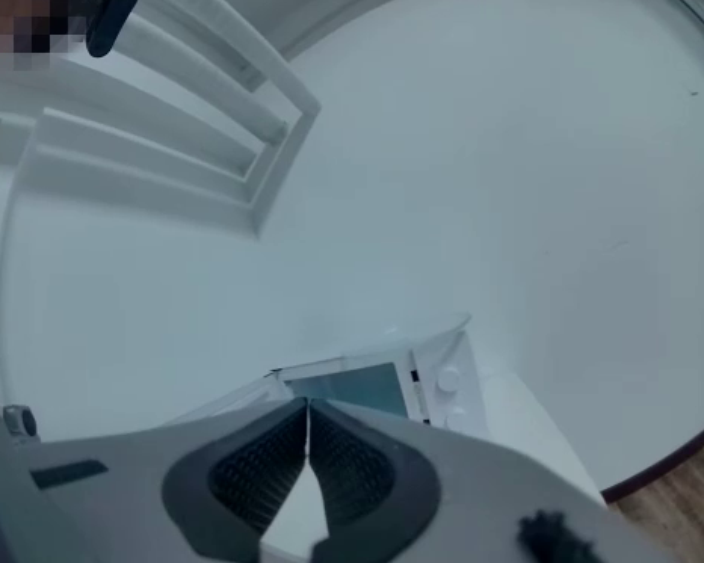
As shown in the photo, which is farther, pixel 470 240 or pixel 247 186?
pixel 247 186

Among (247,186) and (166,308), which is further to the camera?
(247,186)

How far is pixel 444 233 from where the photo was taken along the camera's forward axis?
727 millimetres

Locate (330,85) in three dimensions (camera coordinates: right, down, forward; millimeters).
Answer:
(-68, -917, 880)

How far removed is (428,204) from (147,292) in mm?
901

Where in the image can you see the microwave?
[373, 384]

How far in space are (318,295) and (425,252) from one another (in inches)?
16.67

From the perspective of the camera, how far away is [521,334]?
63.4 cm

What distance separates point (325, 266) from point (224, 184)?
2.063ft

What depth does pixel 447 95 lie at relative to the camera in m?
0.707

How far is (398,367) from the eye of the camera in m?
0.416

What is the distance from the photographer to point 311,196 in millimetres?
903

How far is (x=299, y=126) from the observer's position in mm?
931

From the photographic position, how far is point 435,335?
1.193ft

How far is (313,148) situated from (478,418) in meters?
1.053

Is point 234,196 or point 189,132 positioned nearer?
point 189,132

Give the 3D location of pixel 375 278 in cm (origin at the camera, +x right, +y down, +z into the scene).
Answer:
(8.3, -1.1, 80.7)

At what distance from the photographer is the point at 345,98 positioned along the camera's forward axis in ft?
2.793
